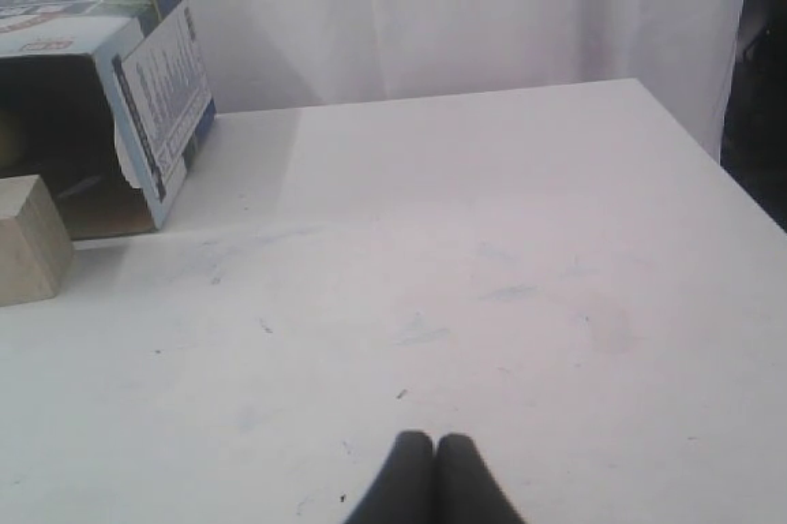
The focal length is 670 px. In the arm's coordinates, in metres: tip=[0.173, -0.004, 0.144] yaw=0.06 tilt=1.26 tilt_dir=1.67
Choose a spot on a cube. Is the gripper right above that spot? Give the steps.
Cube: at (26, 242)
Where the gripper would land: below the image
Error right in the image ≈ -0.223 m
Error up in the image ≈ 0.228 m
Image right, in the arm's axes = (cos(yaw), sin(yaw)) = (cos(0.06), sin(0.06)) = (0.998, 0.060)
Image up, in the arm's axes = (-sin(yaw), cos(yaw)) = (-0.060, 0.998)
Move = error right × image right + error up × image up = -0.223 × (0.998, 0.060) + 0.228 × (-0.060, 0.998) = (-0.236, 0.214) m
Target = tip + move = (0.173, -0.004) + (-0.236, 0.214) = (-0.063, 0.210) m
Distance to move = √((-0.236)² + 0.214²) = 0.319 m
Lined up (within 0.02 m)? 0.319 ≥ 0.02, so no
